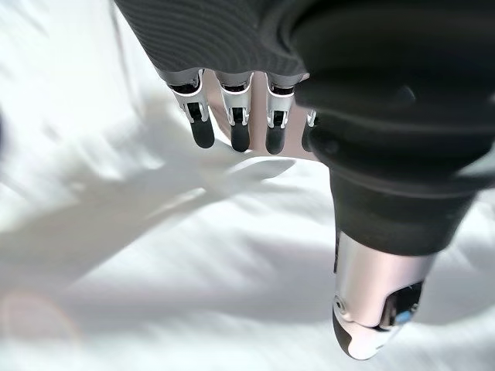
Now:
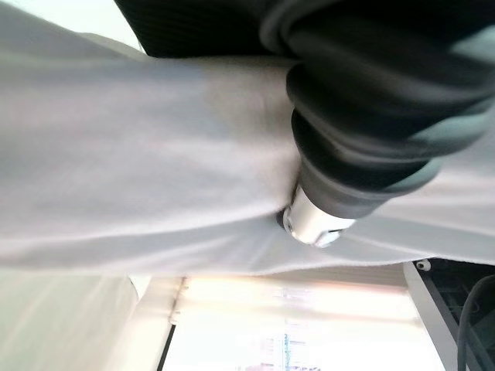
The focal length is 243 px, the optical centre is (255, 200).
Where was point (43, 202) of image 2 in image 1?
out of view
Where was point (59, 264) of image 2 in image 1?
out of view
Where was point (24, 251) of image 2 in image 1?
out of view
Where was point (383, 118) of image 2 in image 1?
on the gripper
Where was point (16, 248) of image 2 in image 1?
out of view
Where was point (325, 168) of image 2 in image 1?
on the gripper
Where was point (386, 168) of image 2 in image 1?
on the gripper
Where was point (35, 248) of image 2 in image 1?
out of view
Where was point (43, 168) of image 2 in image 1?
out of view
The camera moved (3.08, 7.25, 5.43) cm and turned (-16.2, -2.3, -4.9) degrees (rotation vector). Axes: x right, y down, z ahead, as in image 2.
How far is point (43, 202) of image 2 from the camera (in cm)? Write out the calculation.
Same point in image 1: out of view, so can't triangulate
Estimated depth ≈ 11.3 cm
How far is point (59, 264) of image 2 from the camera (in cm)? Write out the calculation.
Same point in image 1: out of view, so can't triangulate
Estimated depth ≈ 13.4 cm
